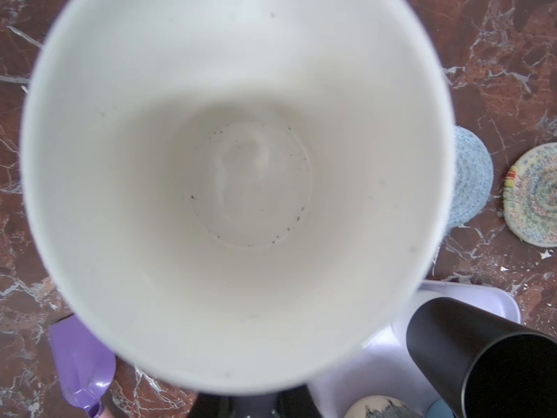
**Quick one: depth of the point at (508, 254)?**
296 millimetres

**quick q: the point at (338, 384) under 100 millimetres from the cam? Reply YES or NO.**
NO

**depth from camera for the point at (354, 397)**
283 millimetres

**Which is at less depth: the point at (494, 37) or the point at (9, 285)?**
The point at (9, 285)

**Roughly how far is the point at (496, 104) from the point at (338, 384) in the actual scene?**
343 millimetres

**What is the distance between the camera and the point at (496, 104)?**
285 millimetres

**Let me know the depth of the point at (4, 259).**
237 millimetres

